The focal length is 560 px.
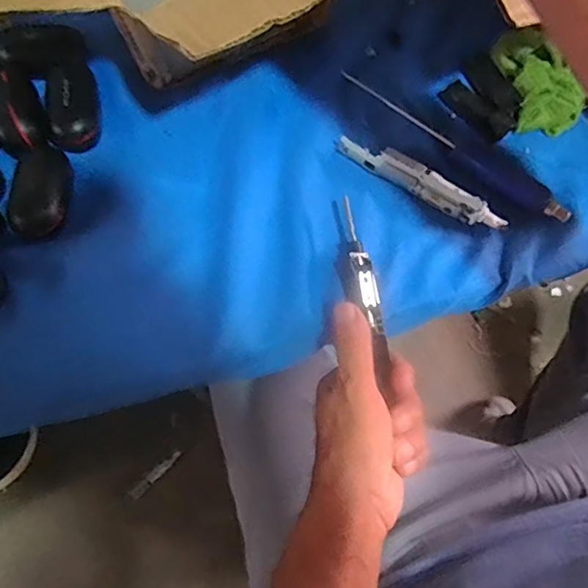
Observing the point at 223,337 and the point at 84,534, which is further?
the point at 84,534

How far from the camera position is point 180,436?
3.159ft

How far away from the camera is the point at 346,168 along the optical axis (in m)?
0.408

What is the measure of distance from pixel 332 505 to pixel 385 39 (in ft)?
1.158

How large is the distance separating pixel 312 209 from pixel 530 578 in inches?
10.75

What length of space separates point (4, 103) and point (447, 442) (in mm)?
424

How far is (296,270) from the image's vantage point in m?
0.382

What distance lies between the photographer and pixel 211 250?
1.271 ft

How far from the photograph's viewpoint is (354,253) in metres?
0.369

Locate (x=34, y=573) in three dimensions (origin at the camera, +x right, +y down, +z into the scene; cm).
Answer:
(-41.6, 44.9, 89.9)

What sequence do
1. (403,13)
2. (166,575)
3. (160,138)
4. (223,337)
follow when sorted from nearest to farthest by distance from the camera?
(223,337)
(160,138)
(403,13)
(166,575)

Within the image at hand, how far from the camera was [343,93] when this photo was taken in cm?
42.6

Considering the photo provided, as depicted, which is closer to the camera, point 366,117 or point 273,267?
point 273,267

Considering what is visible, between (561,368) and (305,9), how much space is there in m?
0.522

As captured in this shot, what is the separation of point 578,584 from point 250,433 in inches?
9.94

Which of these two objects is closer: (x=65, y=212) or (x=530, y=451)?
(x=65, y=212)

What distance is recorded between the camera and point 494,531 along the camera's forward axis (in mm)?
393

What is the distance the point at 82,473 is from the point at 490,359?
73.2 cm

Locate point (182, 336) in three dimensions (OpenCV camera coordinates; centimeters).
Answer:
(-7.4, 2.9, 37.4)

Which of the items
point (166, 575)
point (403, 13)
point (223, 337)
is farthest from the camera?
point (166, 575)

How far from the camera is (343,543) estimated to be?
29.3 cm

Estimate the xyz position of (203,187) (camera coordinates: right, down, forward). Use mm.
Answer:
(-65, -77, 403)

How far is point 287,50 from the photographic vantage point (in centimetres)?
43.7
